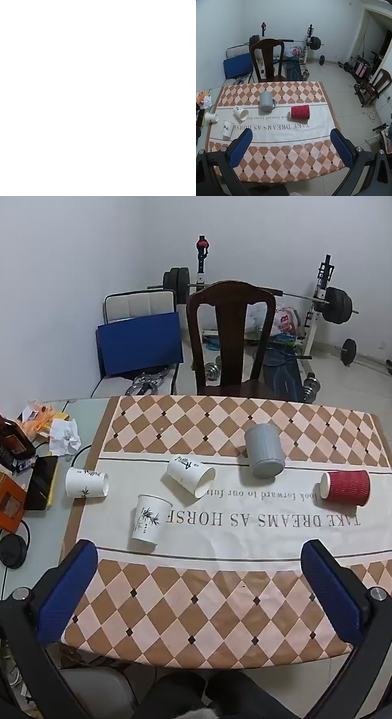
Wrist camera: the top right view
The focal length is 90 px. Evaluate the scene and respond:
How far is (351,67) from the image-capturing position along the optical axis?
2415 millimetres

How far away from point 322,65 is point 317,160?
8.166 feet

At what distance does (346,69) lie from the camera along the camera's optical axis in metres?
2.420

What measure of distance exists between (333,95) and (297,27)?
1.695m

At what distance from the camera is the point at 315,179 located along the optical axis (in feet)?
2.493

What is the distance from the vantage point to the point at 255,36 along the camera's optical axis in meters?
1.425

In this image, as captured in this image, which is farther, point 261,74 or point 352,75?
point 352,75

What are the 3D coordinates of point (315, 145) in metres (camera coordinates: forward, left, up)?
(0.442, -0.116, -0.251)

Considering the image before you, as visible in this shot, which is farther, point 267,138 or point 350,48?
point 350,48

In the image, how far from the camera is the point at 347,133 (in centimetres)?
120.9

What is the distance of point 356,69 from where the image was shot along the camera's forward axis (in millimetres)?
2166

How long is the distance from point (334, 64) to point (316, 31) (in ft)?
3.907

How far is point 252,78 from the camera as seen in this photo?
1250mm

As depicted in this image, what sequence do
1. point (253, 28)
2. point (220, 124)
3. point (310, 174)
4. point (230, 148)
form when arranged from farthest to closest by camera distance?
point (253, 28), point (220, 124), point (310, 174), point (230, 148)

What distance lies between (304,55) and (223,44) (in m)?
1.741

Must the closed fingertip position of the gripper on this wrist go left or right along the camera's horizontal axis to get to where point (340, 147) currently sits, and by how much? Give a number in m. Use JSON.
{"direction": "right", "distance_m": 0.053}

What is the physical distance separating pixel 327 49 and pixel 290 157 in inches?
103.28

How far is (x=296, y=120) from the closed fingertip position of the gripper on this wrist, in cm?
40.9

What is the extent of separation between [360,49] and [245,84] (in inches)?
127.91

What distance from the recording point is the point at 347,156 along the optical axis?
6.4 centimetres

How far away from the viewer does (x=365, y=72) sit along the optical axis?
1.974 m

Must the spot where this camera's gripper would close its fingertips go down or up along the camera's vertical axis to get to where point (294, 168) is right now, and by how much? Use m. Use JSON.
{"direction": "down", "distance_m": 0.297}

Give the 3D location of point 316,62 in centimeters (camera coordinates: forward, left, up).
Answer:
(247.4, -63.9, 102.5)

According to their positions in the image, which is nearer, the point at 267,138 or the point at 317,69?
the point at 267,138

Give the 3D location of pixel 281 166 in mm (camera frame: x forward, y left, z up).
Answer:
(352, 59, -328)

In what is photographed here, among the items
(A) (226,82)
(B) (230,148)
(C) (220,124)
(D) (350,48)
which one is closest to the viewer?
(B) (230,148)

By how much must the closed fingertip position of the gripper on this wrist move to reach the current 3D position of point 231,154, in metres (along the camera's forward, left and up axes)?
(-0.071, 0.052, -0.007)
